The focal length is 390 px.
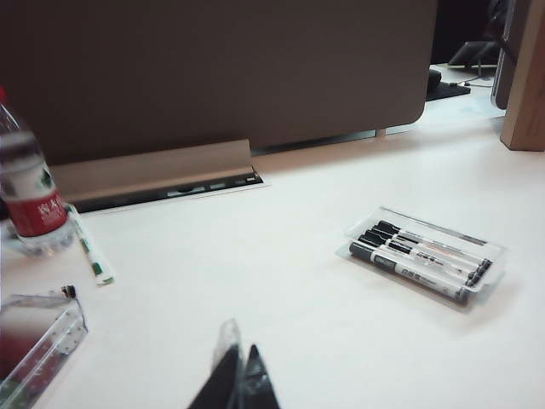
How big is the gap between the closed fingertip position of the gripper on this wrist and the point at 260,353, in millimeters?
281

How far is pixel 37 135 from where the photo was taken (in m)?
0.658

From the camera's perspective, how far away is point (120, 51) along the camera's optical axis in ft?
2.081

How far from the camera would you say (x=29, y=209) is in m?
0.484

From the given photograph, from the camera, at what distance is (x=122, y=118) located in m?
0.685

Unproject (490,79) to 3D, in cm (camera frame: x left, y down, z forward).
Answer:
(-70.7, -42.3, 130.7)

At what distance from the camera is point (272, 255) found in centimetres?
49.6

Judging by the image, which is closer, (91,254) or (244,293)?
(244,293)

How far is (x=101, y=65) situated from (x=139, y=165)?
6.90 inches

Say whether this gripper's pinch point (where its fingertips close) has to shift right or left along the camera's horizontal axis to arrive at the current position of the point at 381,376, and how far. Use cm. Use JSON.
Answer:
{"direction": "right", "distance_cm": 9.6}

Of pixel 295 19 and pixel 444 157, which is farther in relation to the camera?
pixel 444 157

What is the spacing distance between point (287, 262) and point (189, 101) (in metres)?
0.384

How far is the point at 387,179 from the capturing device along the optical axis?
68.0cm

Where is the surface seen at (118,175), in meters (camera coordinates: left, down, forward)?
(0.291, -0.055, 0.700)

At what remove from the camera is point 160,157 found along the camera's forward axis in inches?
27.95

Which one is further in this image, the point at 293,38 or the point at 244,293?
the point at 293,38

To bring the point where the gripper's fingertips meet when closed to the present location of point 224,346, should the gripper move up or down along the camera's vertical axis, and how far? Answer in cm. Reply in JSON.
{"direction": "down", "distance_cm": 9.6}

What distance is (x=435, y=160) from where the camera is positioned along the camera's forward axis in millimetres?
742

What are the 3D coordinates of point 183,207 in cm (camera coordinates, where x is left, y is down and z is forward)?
(15.7, 0.3, 63.1)

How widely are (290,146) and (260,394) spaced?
79.6cm

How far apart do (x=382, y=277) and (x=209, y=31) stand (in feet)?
1.622

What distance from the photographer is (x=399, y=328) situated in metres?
0.376

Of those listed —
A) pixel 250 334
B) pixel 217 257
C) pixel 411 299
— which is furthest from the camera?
pixel 217 257

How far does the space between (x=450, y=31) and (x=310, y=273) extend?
162.8cm

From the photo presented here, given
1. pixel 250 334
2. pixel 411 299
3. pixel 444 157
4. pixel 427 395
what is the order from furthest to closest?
pixel 444 157 → pixel 411 299 → pixel 250 334 → pixel 427 395

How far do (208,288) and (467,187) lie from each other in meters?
0.451

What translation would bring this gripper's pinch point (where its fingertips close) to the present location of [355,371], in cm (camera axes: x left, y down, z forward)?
(-7.5, 10.6, 24.2)
